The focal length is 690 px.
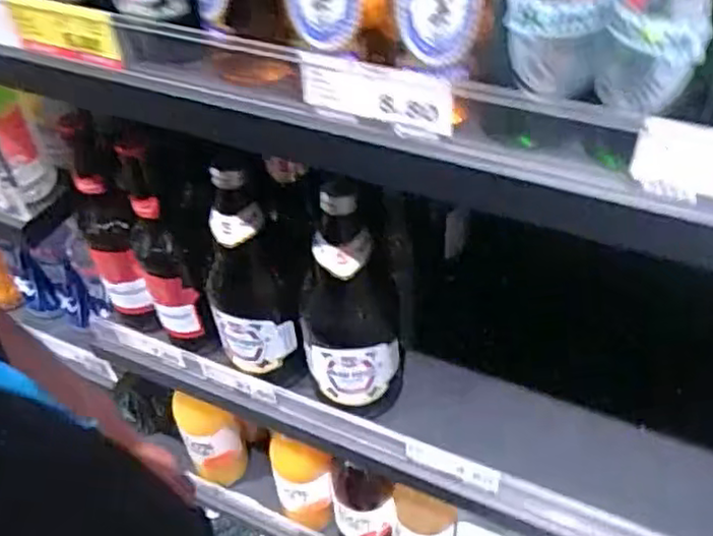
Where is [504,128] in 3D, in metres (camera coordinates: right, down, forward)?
(0.080, -0.075, 0.378)

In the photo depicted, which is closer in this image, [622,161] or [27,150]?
[622,161]

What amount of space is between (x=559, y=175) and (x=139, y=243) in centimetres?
43.7

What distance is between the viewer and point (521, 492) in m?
0.62

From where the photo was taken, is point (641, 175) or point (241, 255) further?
point (241, 255)

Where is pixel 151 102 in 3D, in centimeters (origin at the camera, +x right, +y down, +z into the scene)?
(-13.7, -11.0, 46.7)

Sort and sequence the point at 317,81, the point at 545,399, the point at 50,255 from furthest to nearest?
the point at 50,255, the point at 545,399, the point at 317,81

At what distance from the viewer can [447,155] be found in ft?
1.29

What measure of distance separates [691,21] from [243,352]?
49.7 centimetres

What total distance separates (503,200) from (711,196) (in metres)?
0.10

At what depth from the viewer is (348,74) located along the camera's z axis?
397mm

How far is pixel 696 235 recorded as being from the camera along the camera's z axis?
0.35m

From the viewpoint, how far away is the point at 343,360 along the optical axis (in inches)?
24.58

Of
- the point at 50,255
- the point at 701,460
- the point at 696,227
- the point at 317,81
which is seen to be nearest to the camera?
the point at 696,227

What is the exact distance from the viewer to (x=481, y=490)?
64.1 centimetres

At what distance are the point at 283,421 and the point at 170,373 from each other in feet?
0.49

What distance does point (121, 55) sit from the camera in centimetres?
47.7

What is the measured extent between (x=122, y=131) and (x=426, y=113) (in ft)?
1.03

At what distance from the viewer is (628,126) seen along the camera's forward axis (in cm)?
34.2

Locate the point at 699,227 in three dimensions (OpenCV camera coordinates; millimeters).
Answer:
(172, -20, 350)

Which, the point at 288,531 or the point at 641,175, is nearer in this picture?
the point at 641,175

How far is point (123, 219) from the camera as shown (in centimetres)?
67.8

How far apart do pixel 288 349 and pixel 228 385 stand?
0.323 ft
